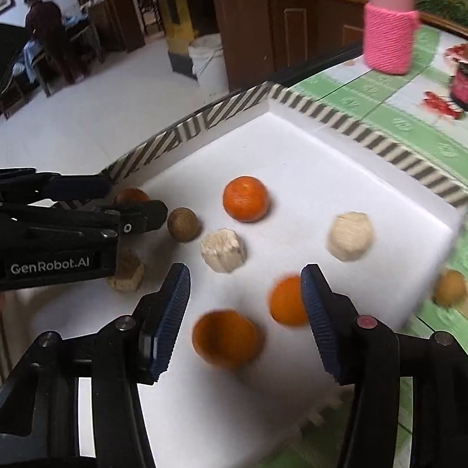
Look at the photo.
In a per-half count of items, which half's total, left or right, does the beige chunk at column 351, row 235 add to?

right

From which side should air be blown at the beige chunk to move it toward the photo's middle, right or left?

right

